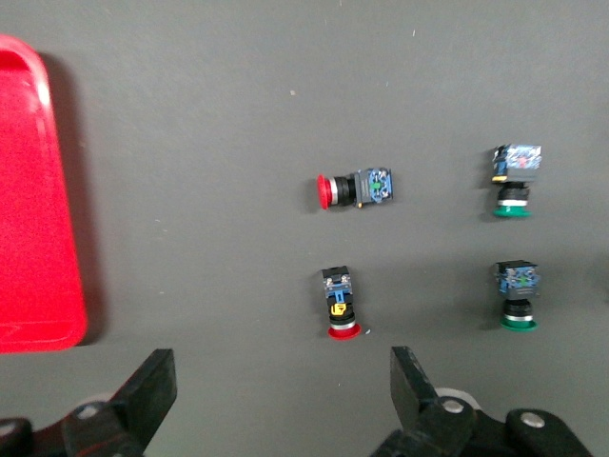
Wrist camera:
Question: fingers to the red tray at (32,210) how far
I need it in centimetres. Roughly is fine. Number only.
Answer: 40

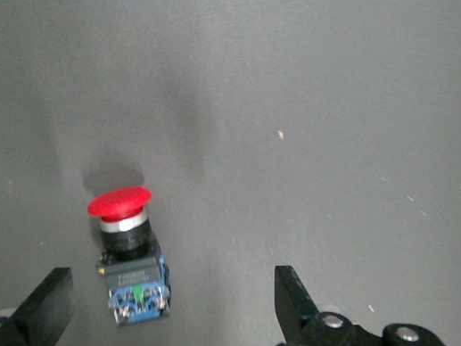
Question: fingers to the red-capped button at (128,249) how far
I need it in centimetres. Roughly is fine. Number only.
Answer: 5

